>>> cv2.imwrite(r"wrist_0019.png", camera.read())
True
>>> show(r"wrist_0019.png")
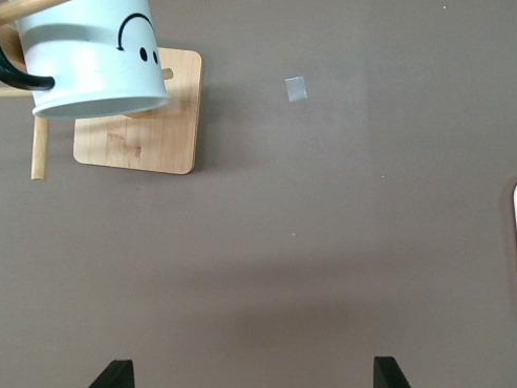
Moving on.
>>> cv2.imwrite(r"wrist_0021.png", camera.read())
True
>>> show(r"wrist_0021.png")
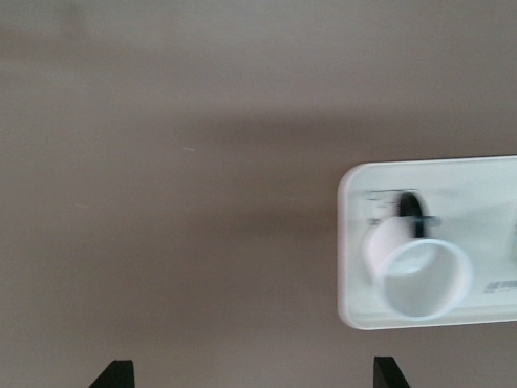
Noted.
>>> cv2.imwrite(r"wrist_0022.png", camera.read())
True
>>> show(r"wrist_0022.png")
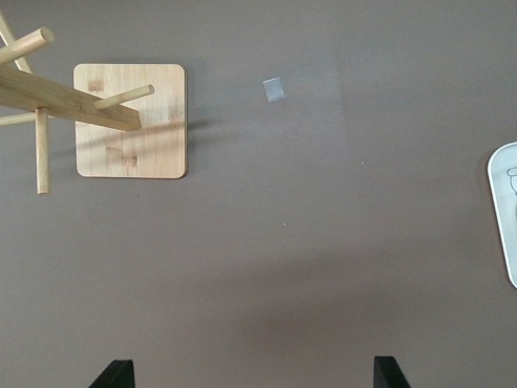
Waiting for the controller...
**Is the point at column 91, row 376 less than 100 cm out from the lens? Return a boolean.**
True

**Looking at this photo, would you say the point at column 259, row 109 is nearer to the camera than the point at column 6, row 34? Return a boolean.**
False

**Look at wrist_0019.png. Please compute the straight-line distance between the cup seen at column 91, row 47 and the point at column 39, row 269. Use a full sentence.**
distance from the cup seen at column 91, row 47 to the point at column 39, row 269 is roughly 42 cm

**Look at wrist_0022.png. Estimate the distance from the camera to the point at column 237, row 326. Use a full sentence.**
The point at column 237, row 326 sits 61 cm from the camera.

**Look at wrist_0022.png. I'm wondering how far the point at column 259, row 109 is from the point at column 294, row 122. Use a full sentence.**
Measured point to point, the point at column 294, row 122 and the point at column 259, row 109 are 5 cm apart.

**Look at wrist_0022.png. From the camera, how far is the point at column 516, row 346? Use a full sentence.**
The distance between the camera and the point at column 516, row 346 comes out to 56 cm.

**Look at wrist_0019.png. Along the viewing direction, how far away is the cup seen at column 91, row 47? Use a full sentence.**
The cup seen at column 91, row 47 is at a depth of 27 cm.

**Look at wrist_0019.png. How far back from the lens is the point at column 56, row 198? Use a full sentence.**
The point at column 56, row 198 sits 57 cm from the camera.

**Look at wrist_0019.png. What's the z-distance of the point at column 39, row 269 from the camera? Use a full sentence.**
Along the camera's viewing axis, the point at column 39, row 269 is 58 cm out.

